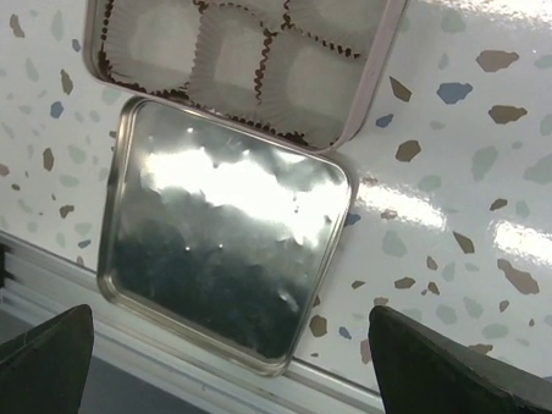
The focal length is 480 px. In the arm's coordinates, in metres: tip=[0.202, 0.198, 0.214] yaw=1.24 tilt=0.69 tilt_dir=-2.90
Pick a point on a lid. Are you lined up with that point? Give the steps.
Lid: pixel (225, 246)
Where the gripper would land, going straight down: (355, 201)
Gap right in the image: about -0.097 m
Gap up in the image: about -0.044 m
Image right, in the arm's axes = (cos(yaw), sin(yaw)) = (cos(1.24), sin(1.24)) = (0.325, 0.946)
Image up, in the arm's axes = (-sin(yaw), cos(yaw)) = (-0.946, 0.325)
Move = gap right * image right + gap up * image up = -0.097 * (0.325, 0.946) + (-0.044) * (-0.946, 0.325) = (0.010, -0.106) m
Goal = tip + move = (0.202, 0.198) + (0.010, -0.106) = (0.212, 0.092) m
Distance to move = sqrt(0.010^2 + (-0.106)^2) = 0.106 m
Lined up (within 0.02 m)? 0.106 >= 0.02, so no
